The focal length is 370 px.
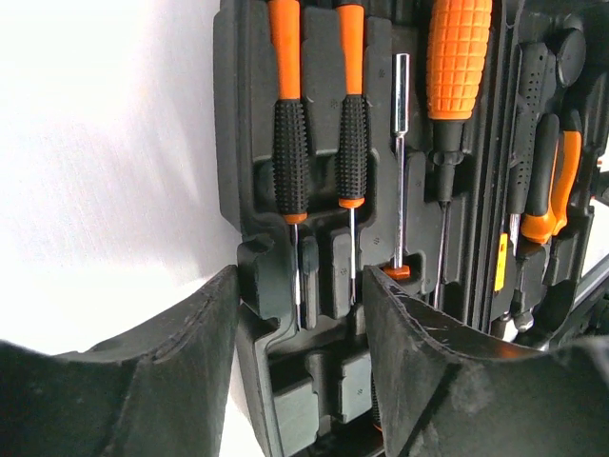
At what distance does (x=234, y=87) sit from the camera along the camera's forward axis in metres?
0.123

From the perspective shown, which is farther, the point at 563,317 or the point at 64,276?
the point at 563,317

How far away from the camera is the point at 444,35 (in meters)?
0.163

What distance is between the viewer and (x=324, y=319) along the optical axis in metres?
0.171

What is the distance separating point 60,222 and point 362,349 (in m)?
0.140

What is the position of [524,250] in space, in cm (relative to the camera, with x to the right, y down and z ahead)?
(15.8, 1.6, 26.6)

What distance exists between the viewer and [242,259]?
0.142 meters

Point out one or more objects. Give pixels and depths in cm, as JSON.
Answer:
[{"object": "fat orange handle", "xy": [459, 57], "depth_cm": 16.4}, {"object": "narrow chrome shaft", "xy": [400, 162], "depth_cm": 16.9}]

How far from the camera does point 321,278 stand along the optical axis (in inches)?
6.41

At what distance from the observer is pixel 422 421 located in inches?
2.76

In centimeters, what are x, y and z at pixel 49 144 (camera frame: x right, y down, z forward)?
(-8.2, -2.7, 11.6)

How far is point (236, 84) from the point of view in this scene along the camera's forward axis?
123 millimetres

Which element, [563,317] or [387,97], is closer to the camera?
[387,97]

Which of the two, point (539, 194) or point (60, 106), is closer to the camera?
point (60, 106)

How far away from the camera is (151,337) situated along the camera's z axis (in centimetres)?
7.9

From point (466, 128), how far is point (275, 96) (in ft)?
0.355

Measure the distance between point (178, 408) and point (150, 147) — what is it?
3.74 inches

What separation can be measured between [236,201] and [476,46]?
0.127m
